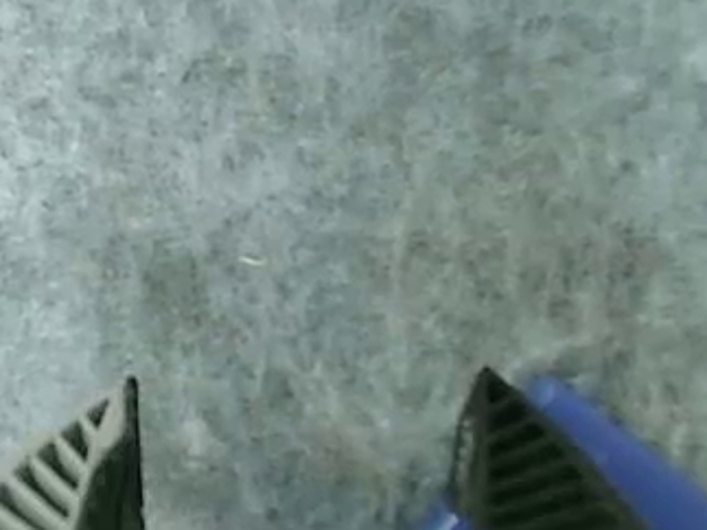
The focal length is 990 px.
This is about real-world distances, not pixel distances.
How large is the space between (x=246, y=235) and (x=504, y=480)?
0.050 metres

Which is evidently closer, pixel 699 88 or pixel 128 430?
pixel 128 430

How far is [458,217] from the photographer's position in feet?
0.454

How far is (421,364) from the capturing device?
13.7cm

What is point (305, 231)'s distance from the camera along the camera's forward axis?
136mm

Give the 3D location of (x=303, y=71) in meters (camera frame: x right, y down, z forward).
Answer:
(-0.007, -0.027, 0.137)

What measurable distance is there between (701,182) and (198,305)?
0.071 metres

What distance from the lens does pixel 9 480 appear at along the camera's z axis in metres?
0.099

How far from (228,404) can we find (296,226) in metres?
0.026

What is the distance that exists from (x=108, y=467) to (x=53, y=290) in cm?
3.7

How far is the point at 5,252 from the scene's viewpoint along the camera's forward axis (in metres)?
0.131

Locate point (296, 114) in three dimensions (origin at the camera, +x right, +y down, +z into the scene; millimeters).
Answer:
(-8, -21, 136)

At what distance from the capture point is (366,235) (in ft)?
0.449

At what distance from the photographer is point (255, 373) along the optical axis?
13.4 cm

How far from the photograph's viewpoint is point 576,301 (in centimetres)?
14.0

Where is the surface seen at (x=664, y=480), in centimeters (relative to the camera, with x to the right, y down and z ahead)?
(3.9, 2.8, 13.1)

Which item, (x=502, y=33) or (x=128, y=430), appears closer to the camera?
(x=128, y=430)

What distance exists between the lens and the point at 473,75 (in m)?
0.140

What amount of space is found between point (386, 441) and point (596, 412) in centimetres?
2.7

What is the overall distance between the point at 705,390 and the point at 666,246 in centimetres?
2.1

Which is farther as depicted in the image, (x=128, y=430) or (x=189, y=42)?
(x=189, y=42)
